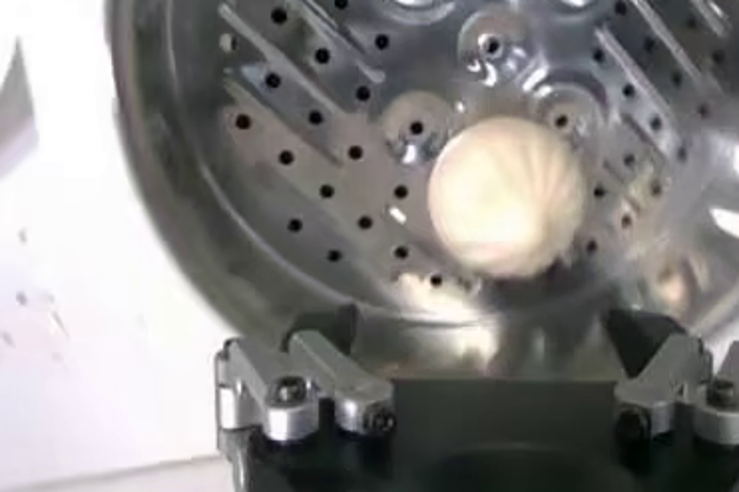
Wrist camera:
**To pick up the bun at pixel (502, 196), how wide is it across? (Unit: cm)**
7.1 cm.

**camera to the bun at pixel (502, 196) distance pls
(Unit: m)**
0.287 m.

